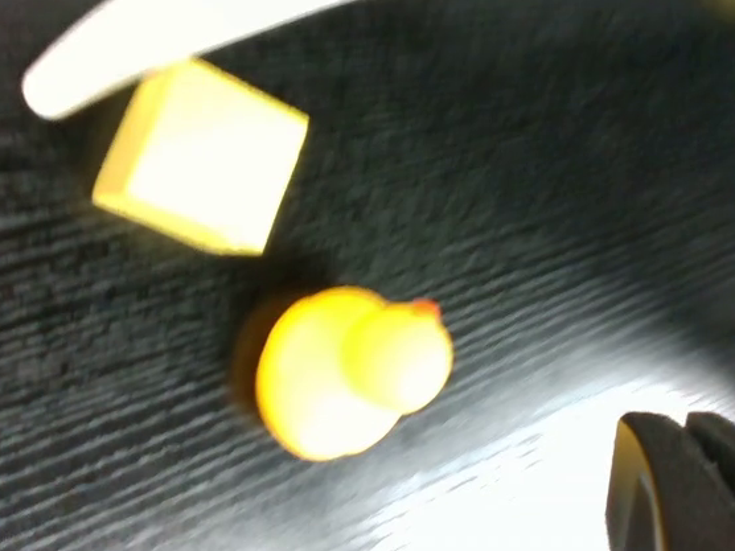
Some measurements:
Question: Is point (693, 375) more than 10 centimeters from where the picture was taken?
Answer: Yes.

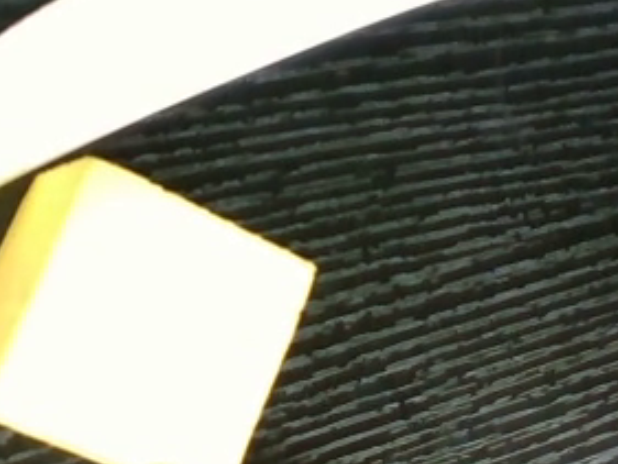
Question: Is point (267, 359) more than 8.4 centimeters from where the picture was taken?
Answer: Yes.

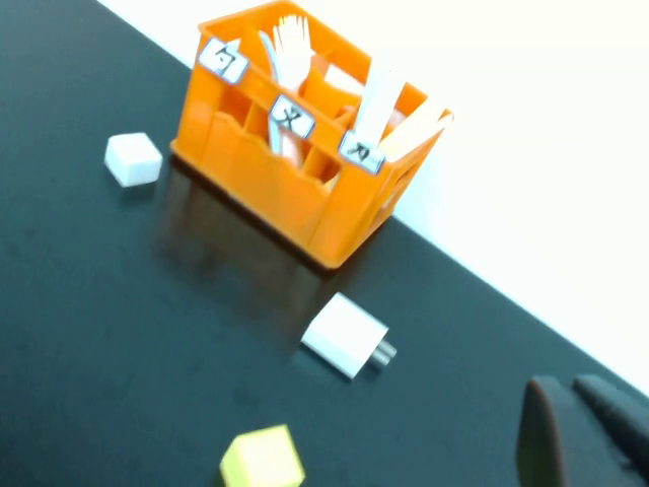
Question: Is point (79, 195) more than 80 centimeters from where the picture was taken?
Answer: No.

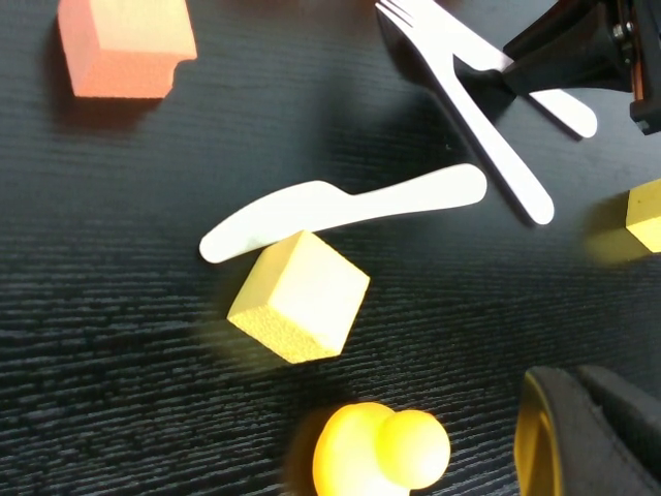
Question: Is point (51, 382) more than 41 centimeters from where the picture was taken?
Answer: No.

